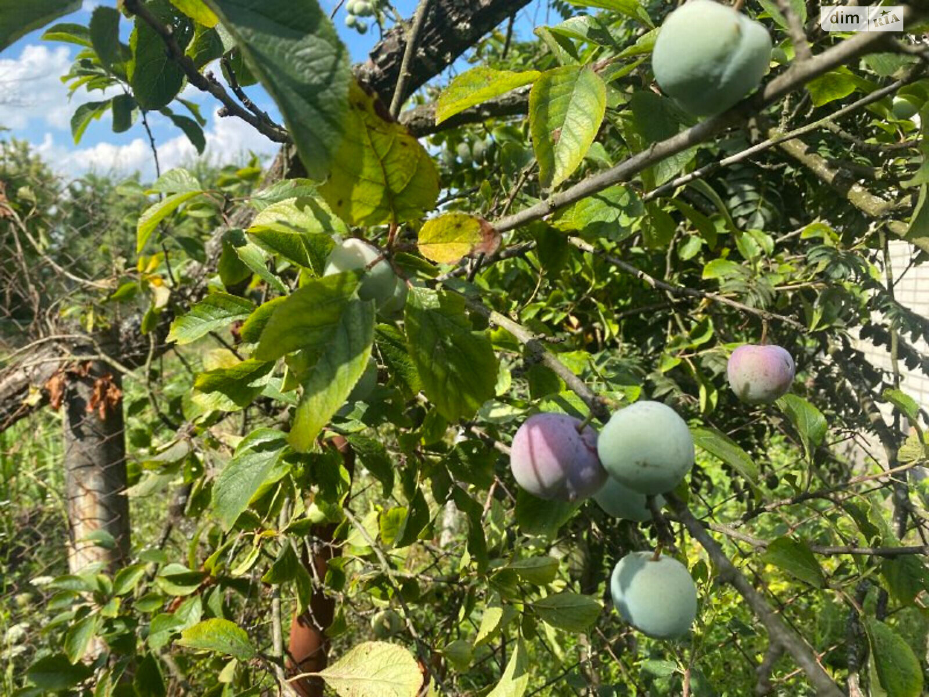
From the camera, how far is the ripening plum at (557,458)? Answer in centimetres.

35.9 centimetres

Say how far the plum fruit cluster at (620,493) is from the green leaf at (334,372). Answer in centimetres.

14.8 centimetres

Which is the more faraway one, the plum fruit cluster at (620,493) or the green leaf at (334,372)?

The plum fruit cluster

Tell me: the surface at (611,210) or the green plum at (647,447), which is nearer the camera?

The green plum at (647,447)

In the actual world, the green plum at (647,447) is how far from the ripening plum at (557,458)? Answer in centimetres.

4.9 centimetres

